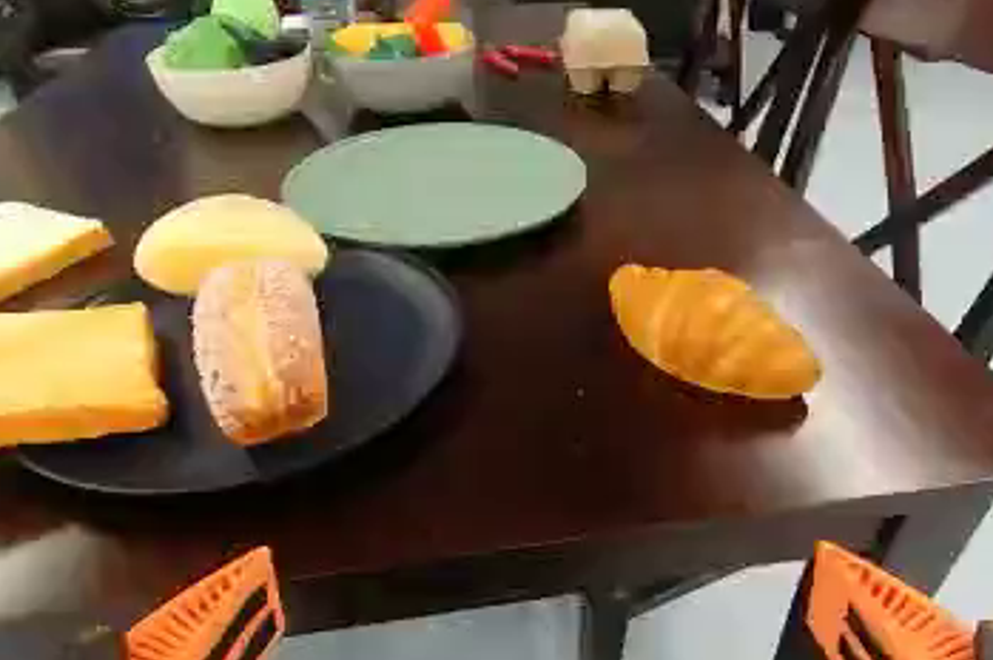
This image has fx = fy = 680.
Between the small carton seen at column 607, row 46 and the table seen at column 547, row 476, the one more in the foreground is the table.
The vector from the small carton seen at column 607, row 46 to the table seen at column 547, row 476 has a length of 618 mm.
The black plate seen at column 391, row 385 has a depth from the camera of 363 mm.
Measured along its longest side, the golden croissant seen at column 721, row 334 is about 112 mm.
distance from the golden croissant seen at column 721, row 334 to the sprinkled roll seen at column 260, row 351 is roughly 233 mm
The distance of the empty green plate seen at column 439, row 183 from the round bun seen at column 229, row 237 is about 213 mm.
